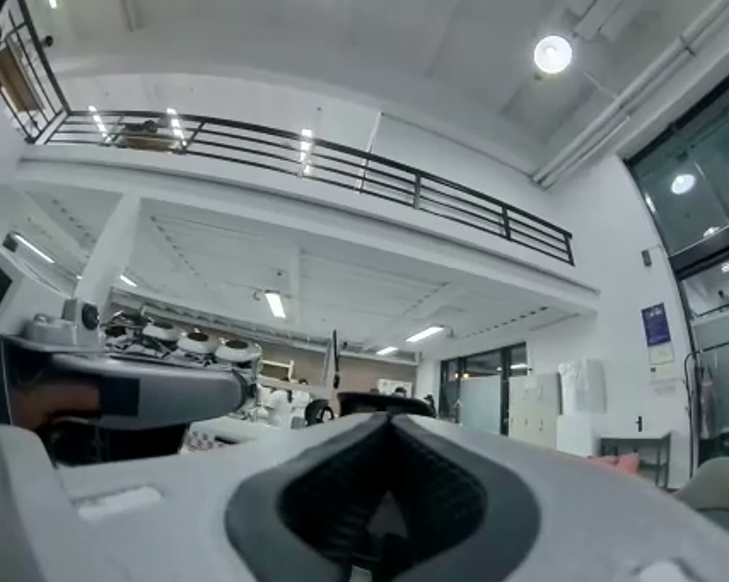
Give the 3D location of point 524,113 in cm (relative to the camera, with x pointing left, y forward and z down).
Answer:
(-309.3, 385.9, -350.8)

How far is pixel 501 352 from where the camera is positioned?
5299mm

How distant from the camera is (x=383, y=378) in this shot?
26.960 ft

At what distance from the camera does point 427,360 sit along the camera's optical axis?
8.01 m

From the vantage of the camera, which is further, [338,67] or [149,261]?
[149,261]

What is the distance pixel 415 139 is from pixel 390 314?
125.68 inches

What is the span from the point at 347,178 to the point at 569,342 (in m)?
4.12

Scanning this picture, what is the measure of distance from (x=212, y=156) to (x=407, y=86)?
3379 millimetres

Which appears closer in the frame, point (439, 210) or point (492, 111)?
point (439, 210)

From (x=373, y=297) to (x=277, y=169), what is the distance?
2478mm

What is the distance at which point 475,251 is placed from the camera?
105.78 inches

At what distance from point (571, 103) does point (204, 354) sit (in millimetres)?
6719

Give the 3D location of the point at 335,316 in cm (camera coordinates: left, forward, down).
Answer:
(62.9, 553.4, 55.3)

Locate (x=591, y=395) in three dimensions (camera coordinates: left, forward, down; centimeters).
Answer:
(-293.1, 250.2, 139.4)

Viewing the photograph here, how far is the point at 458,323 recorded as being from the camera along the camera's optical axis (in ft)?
16.66

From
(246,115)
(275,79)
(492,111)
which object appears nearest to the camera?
(275,79)

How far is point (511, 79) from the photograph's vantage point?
3.36m

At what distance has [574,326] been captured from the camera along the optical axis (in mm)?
3285

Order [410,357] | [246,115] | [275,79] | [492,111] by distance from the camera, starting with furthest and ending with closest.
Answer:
[410,357] > [246,115] > [492,111] > [275,79]

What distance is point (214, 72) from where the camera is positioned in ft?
10.44

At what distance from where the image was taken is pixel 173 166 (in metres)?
2.15

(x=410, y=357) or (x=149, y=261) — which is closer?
(x=149, y=261)

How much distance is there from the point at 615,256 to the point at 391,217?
335.6 centimetres
